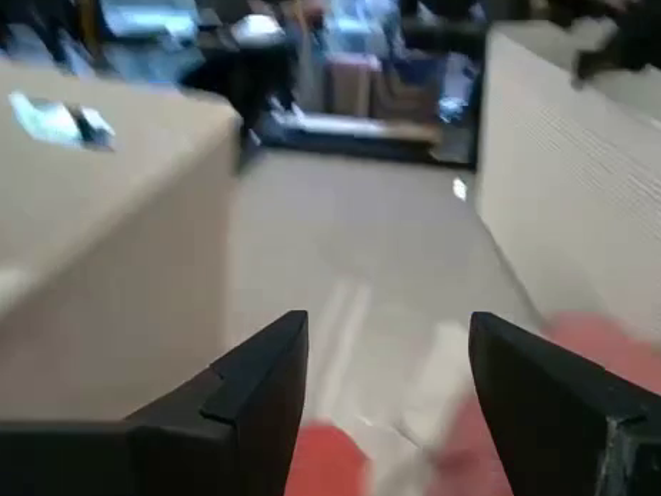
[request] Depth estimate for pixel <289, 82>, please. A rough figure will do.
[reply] approx. 2.5 m
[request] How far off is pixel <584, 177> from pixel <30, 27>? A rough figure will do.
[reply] approx. 2.8 m
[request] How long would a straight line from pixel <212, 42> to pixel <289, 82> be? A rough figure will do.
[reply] approx. 0.5 m
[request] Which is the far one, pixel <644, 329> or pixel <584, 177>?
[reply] pixel <584, 177>
